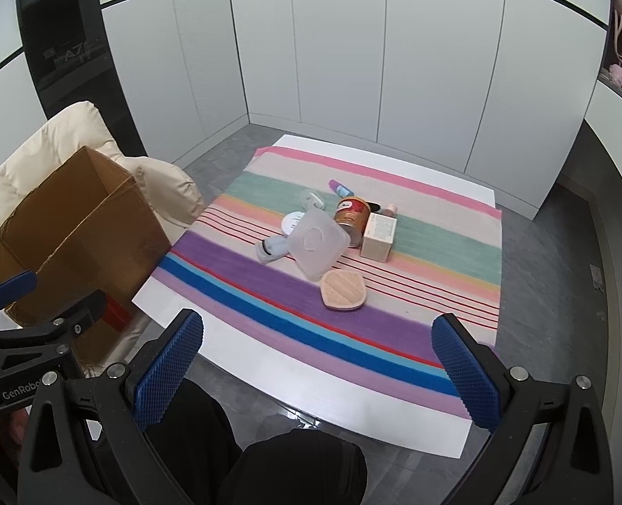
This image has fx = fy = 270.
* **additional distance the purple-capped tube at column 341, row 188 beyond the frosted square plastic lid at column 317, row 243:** 112 mm
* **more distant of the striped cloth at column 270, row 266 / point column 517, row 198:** Point column 517, row 198
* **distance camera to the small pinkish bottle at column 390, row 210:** 455 mm
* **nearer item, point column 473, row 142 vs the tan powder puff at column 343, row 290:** The tan powder puff at column 343, row 290
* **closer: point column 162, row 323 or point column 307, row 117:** Point column 162, row 323
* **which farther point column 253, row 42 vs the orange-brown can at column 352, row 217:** Point column 253, row 42
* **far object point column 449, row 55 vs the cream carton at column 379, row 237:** Point column 449, row 55
